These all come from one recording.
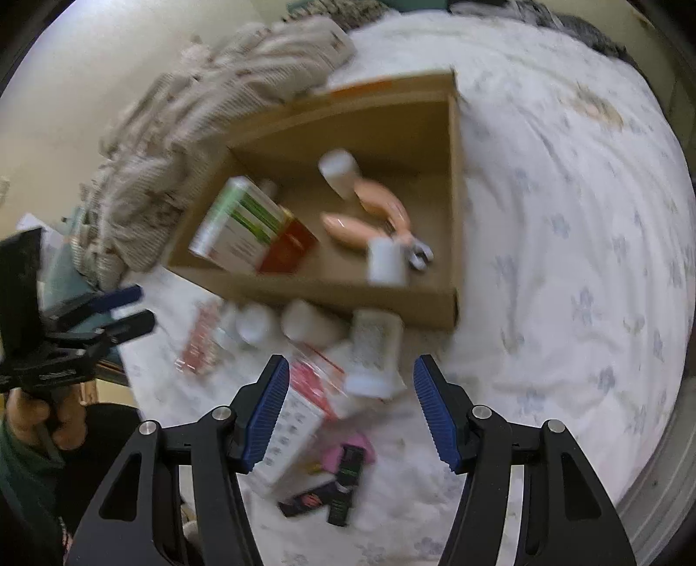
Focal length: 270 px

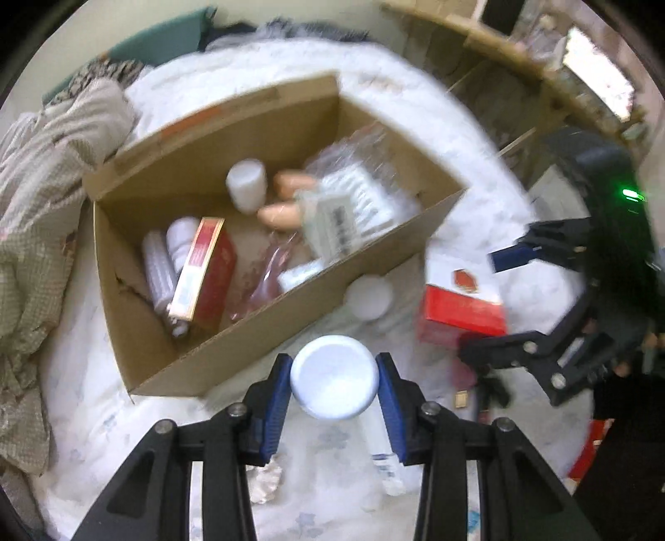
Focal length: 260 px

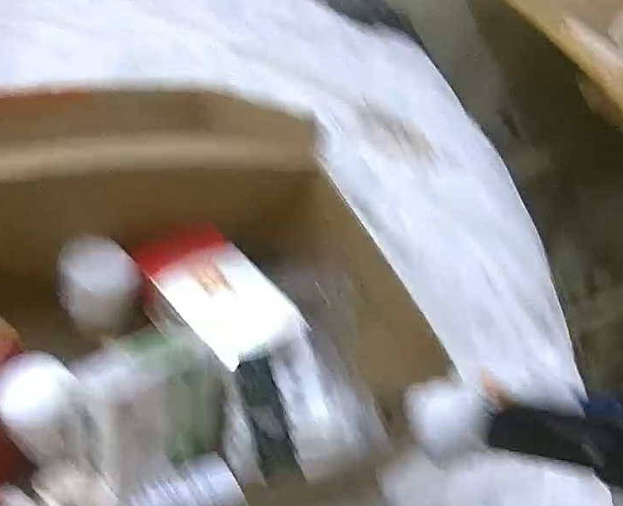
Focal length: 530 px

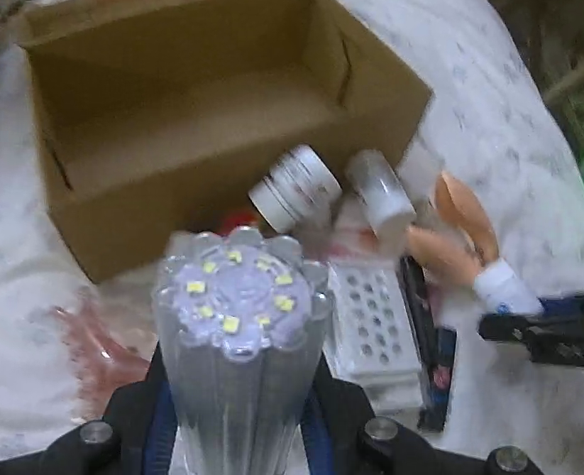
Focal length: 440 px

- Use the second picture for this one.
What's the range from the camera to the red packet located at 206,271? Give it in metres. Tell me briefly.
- 0.179 metres from the camera.
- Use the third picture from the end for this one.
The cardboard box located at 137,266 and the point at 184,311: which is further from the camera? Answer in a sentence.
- The cardboard box located at 137,266 is the more distant one.
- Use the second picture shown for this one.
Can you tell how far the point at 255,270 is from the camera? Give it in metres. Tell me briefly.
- Roughly 0.237 metres.
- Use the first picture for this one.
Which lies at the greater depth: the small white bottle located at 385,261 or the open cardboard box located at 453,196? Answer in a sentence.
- The more distant is the small white bottle.
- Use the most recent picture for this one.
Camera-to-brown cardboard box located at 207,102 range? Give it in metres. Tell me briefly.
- Somewhere near 0.411 metres.
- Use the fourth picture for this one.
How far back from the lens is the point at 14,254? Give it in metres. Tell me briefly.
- Around 0.297 metres.
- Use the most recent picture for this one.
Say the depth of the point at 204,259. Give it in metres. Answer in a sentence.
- The depth is 0.090 metres.
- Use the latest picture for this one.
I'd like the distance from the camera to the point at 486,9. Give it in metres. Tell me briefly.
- 0.574 metres from the camera.
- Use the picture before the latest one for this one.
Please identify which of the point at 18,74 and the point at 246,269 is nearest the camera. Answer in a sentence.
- That's the point at 246,269.
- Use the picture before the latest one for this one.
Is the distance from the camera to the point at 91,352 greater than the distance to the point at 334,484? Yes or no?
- yes
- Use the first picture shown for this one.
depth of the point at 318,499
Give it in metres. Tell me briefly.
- Maybe 0.178 metres.
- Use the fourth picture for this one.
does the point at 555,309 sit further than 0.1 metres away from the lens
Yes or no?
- yes
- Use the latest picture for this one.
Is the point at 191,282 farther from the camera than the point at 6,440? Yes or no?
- no
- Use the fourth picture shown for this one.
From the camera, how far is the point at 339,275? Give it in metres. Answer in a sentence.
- The point at 339,275 sits about 0.286 metres away.
